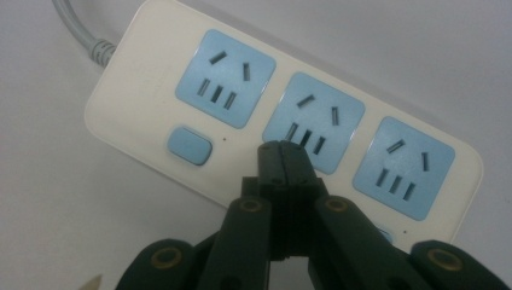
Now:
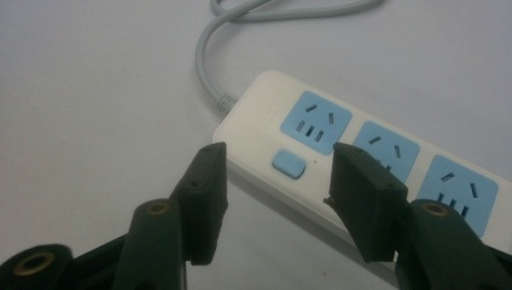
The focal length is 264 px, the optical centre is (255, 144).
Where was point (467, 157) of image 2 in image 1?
[430, 101]
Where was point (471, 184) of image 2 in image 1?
[423, 153]
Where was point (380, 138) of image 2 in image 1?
[314, 97]
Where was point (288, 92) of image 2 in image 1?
[184, 33]
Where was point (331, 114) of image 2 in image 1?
[246, 65]
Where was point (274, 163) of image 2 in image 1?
[170, 147]
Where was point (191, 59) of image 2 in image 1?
out of view
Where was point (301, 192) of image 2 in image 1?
[207, 183]
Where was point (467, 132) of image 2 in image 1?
[435, 66]
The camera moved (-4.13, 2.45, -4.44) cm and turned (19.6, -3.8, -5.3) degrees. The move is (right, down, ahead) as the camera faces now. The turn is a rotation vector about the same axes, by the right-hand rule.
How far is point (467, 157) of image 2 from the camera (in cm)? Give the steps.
Match in image 1: (430, 101)
Lens distortion: small
Without the rotation = (430, 101) rotated by (-19.6, 3.8, 5.3) degrees = (458, 211)
Disparity in y = 211 - 157 = 54 px
Pixels from centre = 211 - 144 = 67 px
Depth = (focal length × move down - pixels from centre × move ahead) / disparity = (264 × 2.45 - 67 × (-4.44)) / 54 = (646.8 - (-297.48)) / 54 = 944.28 / 54 = 17.5 cm
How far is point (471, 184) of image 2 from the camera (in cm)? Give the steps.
Match in image 1: (423, 153)
Lens distortion: small
Without the rotation = (423, 153) rotated by (-19.6, 3.8, 5.3) degrees = (459, 270)
Disparity in y = 270 - 184 = 86 px
Pixels from centre = 270 - 144 = 126 px
Depth = (focal length × move down - pixels from centre × move ahead) / disparity = (264 × 2.45 - 126 × (-4.44)) / 86 = (646.8 - (-559.44)) / 86 = 1206.24 / 86 = 14.0 cm
